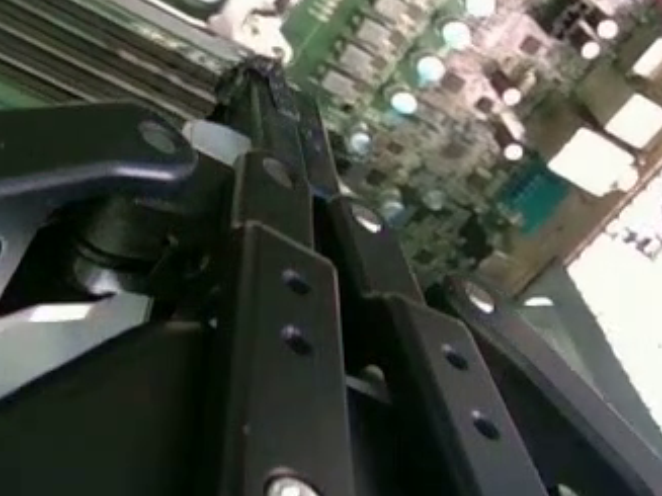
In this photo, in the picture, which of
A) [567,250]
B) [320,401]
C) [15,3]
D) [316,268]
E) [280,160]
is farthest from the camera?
[567,250]

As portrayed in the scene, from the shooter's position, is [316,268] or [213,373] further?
[316,268]

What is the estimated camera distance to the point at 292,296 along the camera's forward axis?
0.308 ft

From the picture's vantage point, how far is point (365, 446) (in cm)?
9.0

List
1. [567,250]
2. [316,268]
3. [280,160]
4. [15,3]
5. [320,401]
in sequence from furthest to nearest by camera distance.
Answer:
1. [567,250]
2. [15,3]
3. [280,160]
4. [316,268]
5. [320,401]

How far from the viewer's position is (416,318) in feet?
0.34

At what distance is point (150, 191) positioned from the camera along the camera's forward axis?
0.354 feet

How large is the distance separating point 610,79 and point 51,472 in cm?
25.1

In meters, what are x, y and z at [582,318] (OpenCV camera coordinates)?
(0.079, 0.022, 0.274)

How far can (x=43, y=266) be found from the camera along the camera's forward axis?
0.11 metres

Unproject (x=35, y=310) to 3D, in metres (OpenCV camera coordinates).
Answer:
(-0.040, 0.009, 0.106)

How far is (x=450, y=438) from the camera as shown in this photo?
0.282ft

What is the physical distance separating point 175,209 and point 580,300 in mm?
197

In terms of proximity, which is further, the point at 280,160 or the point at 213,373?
the point at 280,160

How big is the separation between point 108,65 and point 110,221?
169 millimetres

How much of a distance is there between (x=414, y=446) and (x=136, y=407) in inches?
1.20

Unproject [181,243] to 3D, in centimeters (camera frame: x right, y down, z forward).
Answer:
(-2.1, -0.1, 11.3)

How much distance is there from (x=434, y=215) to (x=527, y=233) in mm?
34

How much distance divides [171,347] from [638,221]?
21.8 cm

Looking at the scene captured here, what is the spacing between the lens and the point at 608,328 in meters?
0.26

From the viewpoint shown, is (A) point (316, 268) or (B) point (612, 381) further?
(B) point (612, 381)

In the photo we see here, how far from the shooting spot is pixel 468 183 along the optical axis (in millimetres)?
309

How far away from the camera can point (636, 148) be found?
273mm
